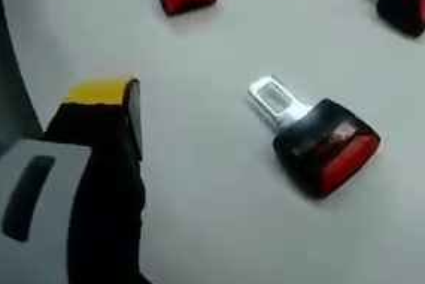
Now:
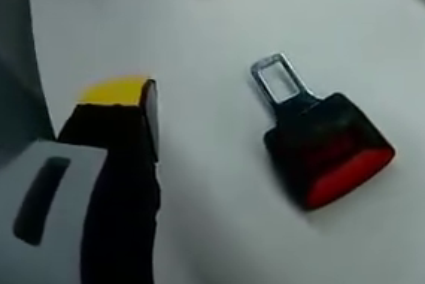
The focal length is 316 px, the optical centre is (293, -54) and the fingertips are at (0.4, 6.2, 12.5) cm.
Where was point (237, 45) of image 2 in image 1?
[228, 73]
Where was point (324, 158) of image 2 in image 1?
[326, 151]
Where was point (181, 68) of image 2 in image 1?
[180, 96]
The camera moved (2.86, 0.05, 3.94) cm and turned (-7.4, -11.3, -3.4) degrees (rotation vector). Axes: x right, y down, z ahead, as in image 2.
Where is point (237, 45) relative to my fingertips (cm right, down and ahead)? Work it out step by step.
Same point in image 1: (228, 73)
Lens distortion: too large to triangulate
Estimated depth ≈ 19.5 cm
Right of the camera ≈ -3.6 cm
Down from the camera ≈ 6.4 cm
Offset = (right, down, depth) − fingertips = (-3.6, 6.4, 19.5) − (0.4, 6.2, 12.5) = (-4.0, 0.2, 7.0) cm
If I closed now, would that point be between the fingertips? no
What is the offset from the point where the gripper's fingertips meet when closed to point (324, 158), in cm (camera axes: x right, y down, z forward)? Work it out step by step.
Same point in image 1: (326, 151)
Lens distortion: significant, but it mostly cancels in the depth
With the camera's turn undone = (326, 151) rotated by (7.4, 11.3, 3.4) degrees = (376, 106)
Parallax in x = 376 − 324 = 52 px
Pixels from centre = 376 − 293 = 83 px
Depth = (focal length × move right − pixels from centre × move ahead) ÷ parallax = (316 × 2.86 − 83 × 3.94) ÷ 52 = (903.76 − 327.02) ÷ 52 = 576.74 ÷ 52 = 11.1 cm
Right of the camera ≈ 1.3 cm
Down from the camera ≈ 8.9 cm
Offset = (right, down, depth) − fingertips = (1.3, 8.9, 11.1) − (0.4, 6.2, 12.5) = (0.9, 2.7, -1.4) cm
If I closed now, would that point be between the fingertips? no
